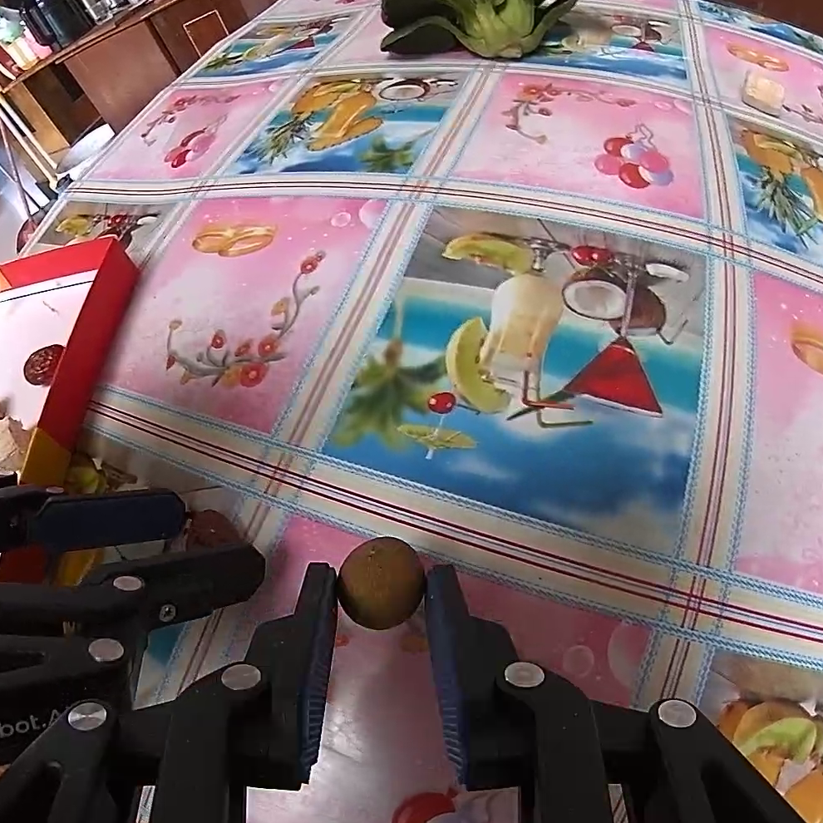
| the brown longan at pixel <382, 584> measured width (centimeters) | 2.0 |
